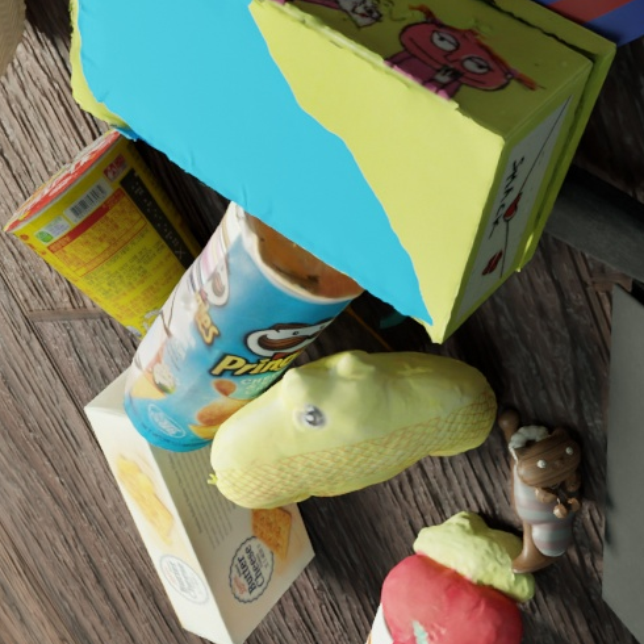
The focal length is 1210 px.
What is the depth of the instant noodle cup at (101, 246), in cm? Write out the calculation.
Edge pixels: (38, 188), (169, 294)
True span ≈ 10.7 cm
Span in pixels = √((169 - 38)² + (294 - 188)²) = 169 px
Depth = focal length × true span / span in pixels = 1210 × 10.7 / 169 = 76.6 cm
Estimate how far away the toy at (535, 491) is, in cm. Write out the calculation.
Edge pixels: (512, 409), (529, 572)
True span ≈ 9.4 cm
Span in pixels = √((529 - 512)² + (572 - 409)²) = 164 px
Depth = focal length × true span / span in pixels = 1210 × 9.4 / 164 = 69.4 cm
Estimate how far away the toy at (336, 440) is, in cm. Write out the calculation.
Edge pixels: (210, 478), (487, 380)
True span ≈ 16.5 cm
Span in pixels = √((487 - 210)² + (478 - 380)²) = 294 px
Depth = focal length × true span / span in pixels = 1210 × 16.5 / 294 = 67.9 cm
